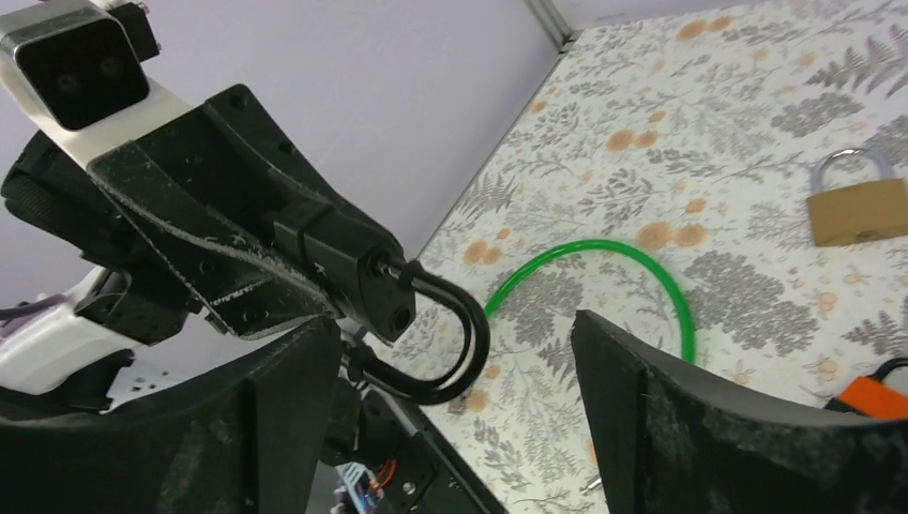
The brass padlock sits 42 cm from the gripper's fingertips.
